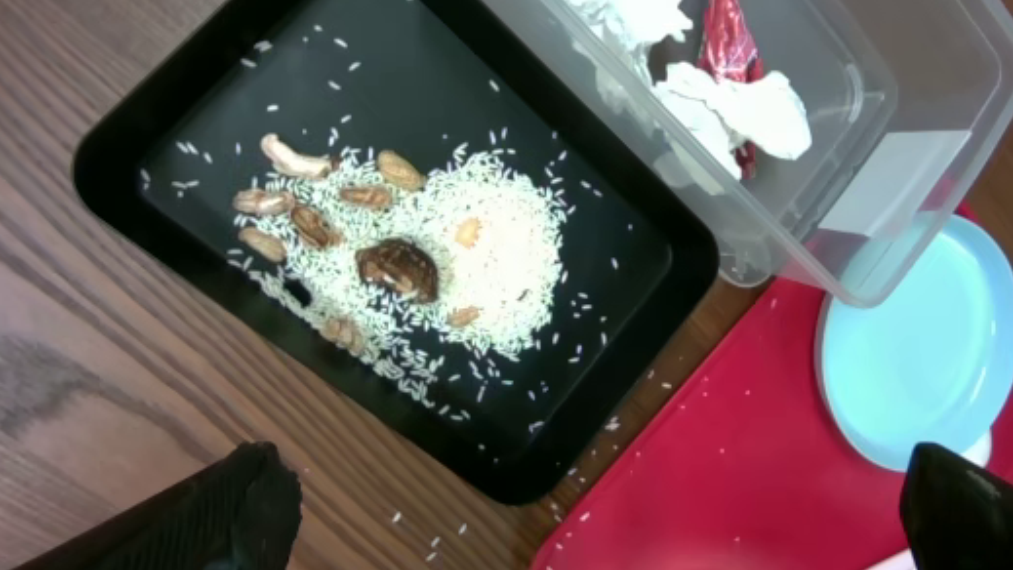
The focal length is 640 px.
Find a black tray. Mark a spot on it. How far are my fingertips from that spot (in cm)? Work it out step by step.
Where the fingertips would meet: pixel (594, 476), depth ≈ 9.5 cm
Black tray: pixel (449, 81), depth ≈ 33.9 cm
Forward = object depth − fingertip depth = 33.9 − 9.5 = 24.4 cm
Right of the fingertips ≈ -8.0 cm
Down from the fingertips ≈ -12.5 cm
Distance = √(forward² + right² + down²) = √(24.4² + (-8.0)² + (-12.5)²) = 28.6 cm
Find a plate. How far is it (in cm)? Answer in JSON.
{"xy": [918, 360], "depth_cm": 46.4}
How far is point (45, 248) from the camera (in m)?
0.287
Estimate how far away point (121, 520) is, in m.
0.068
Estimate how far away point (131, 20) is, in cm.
29.1
